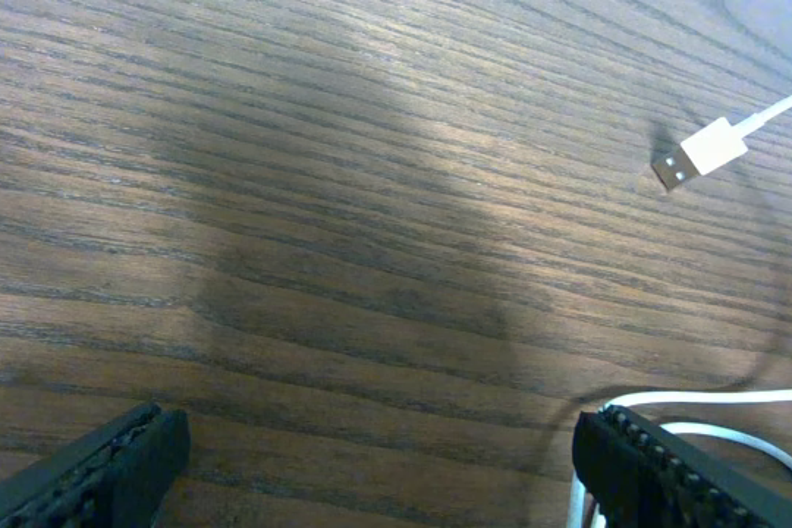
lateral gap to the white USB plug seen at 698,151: 11 cm to the right.
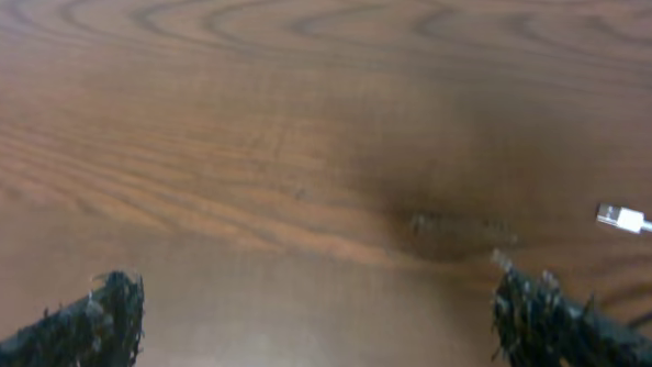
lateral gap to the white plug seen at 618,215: 24 cm to the right.
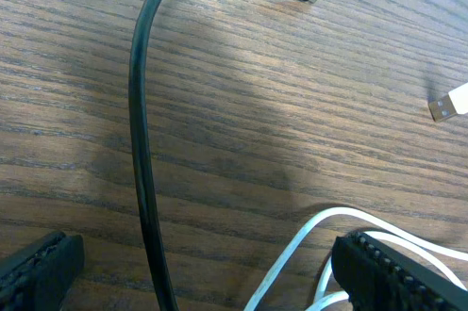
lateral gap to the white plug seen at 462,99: 14 cm to the right.
